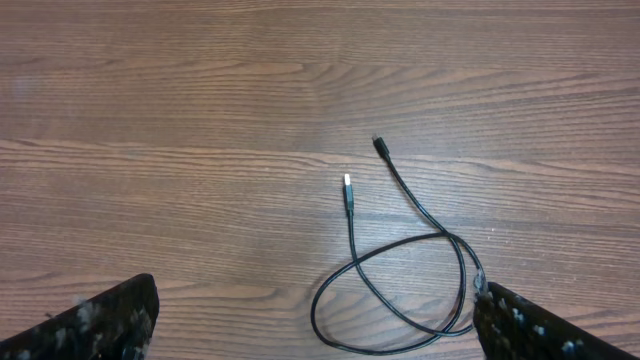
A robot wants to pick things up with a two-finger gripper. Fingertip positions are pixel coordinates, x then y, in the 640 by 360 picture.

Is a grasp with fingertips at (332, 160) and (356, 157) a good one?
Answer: No

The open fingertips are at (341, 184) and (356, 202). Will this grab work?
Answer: No

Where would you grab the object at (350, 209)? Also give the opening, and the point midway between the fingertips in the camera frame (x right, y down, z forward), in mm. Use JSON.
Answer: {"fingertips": [[336, 198], [362, 195]], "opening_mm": 31, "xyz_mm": [33, 20, 384]}

